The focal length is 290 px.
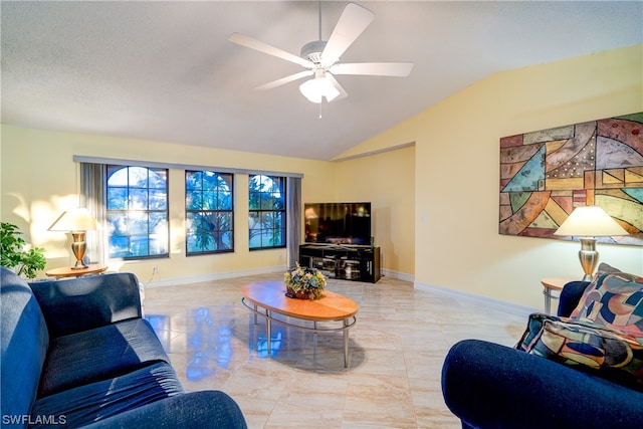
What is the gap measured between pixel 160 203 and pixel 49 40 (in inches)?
107

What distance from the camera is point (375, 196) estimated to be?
5727 mm

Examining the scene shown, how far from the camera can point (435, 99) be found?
163 inches

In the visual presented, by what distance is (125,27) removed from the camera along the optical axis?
2.34m

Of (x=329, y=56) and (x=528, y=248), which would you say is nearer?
(x=329, y=56)

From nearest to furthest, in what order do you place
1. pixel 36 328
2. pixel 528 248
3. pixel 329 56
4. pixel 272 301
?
pixel 36 328, pixel 329 56, pixel 272 301, pixel 528 248

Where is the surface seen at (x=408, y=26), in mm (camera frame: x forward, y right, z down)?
(2629, 799, -1728)

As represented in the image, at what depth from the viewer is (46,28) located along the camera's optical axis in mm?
2262

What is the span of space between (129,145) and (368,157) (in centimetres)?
416

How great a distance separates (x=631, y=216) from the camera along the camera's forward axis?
8.70 feet

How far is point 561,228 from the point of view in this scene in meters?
2.59

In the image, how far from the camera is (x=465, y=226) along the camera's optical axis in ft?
13.1

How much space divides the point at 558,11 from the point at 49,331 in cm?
447

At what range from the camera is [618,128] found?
107 inches

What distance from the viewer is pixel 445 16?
252 centimetres

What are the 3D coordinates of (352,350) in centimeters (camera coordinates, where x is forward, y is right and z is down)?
(256, 27, 122)

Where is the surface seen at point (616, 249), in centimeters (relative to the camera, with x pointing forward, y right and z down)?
(279, 288, 34)

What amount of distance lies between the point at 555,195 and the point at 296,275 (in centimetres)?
293

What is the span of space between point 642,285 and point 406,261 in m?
4.01

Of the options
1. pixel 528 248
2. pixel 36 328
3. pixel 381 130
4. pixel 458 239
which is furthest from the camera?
pixel 381 130

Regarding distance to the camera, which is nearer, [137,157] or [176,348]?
[176,348]

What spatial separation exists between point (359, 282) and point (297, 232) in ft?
5.65
